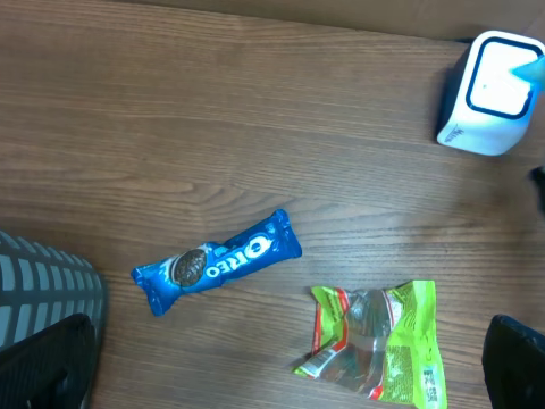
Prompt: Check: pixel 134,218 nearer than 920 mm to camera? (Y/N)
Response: Y

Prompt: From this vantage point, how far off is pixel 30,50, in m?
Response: 0.521

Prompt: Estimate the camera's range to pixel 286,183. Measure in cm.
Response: 47.4

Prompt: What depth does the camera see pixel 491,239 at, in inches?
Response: 17.8

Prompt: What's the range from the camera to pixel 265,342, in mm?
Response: 437

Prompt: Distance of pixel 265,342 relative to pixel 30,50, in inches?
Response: 20.0

